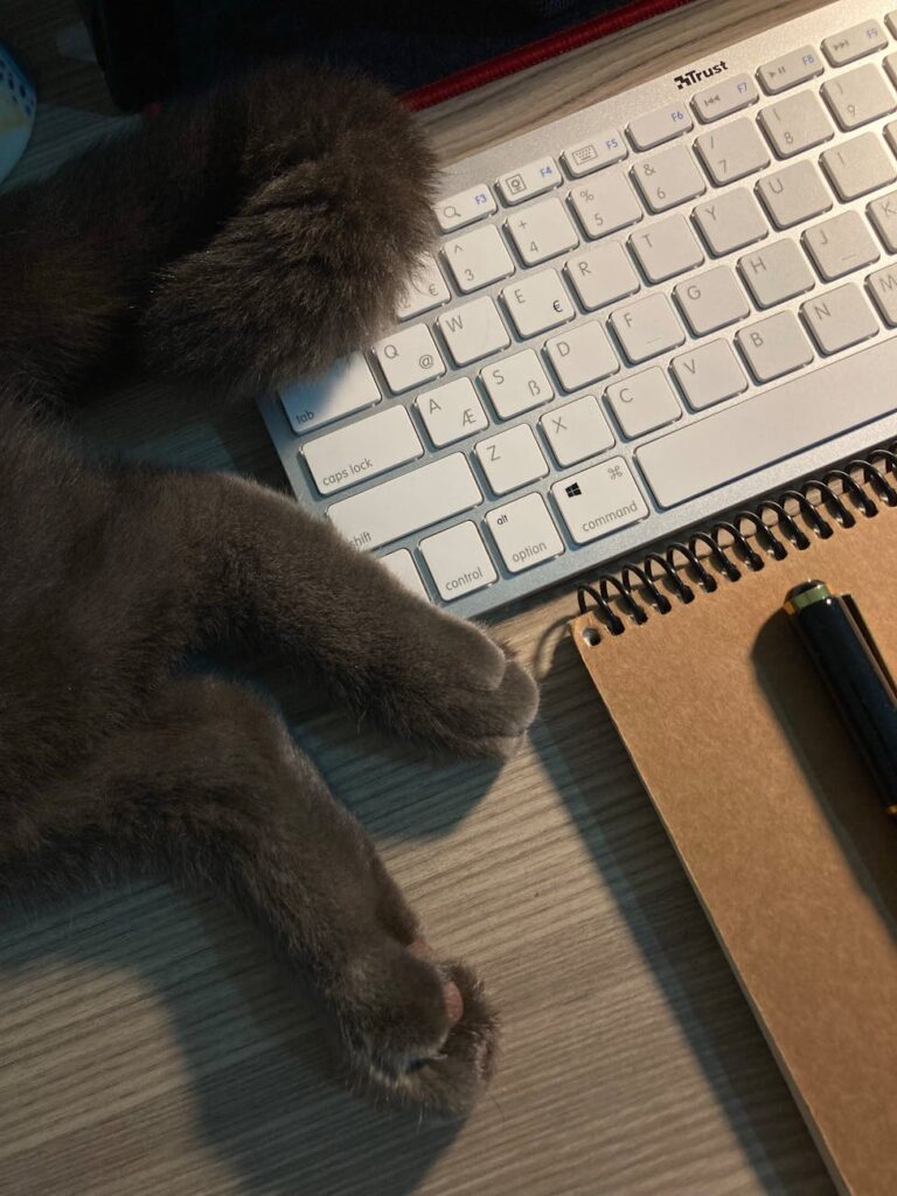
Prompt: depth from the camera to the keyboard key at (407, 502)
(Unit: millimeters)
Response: 325

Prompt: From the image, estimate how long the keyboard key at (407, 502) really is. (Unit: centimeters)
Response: 3.9

